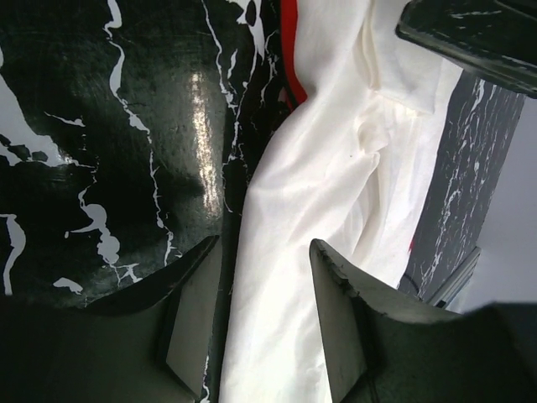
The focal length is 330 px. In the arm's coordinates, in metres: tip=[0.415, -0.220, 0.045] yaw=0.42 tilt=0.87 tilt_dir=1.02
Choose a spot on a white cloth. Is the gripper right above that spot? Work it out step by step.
White cloth: at (341, 178)
Going straight down, the gripper lands at: (222, 222)
Offset right in the image ≈ 0.086 m
Offset up in the image ≈ 0.008 m
Image right, in the arm's axes = (cos(yaw), sin(yaw)) = (cos(0.42), sin(0.42)) = (0.913, 0.408)
Image up, in the arm's axes = (-sin(yaw), cos(yaw)) = (-0.408, 0.913)
Move = offset right × image right + offset up × image up = 0.086 × (0.913, 0.408) + 0.008 × (-0.408, 0.913) = (0.075, 0.042) m
Goal = tip + move = (0.415, -0.220) + (0.075, 0.042) = (0.490, -0.178) m
Distance to move = √(0.075² + 0.042²) = 0.086 m
Lined up (within 0.02 m)? 0.086 ≥ 0.02, so no
